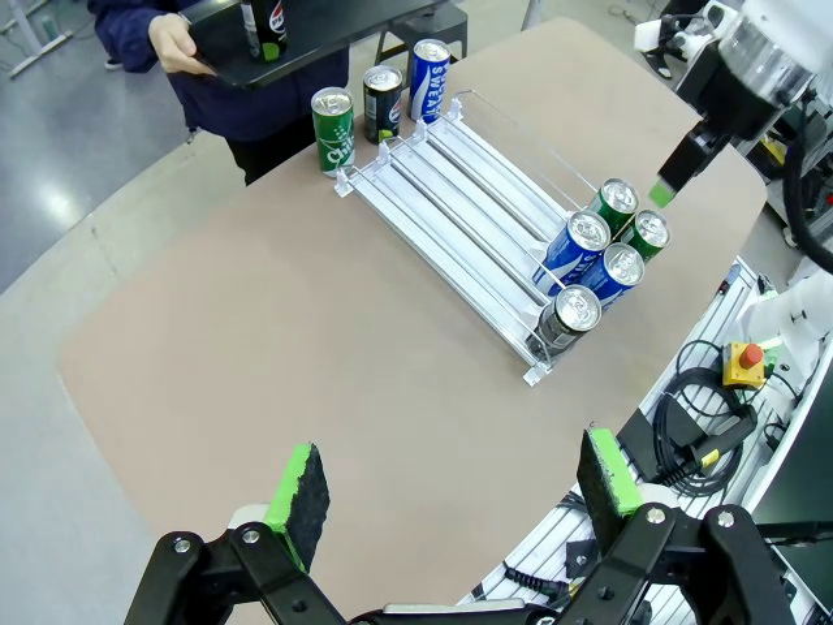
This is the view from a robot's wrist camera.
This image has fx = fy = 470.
What depth does the camera see the rack seen at (478, 195) at?
Looks like 26.0 inches.
Before I do anything, I need to know how wide the Pepsi can seen at (582, 240) is.
Close to 1.9 inches.
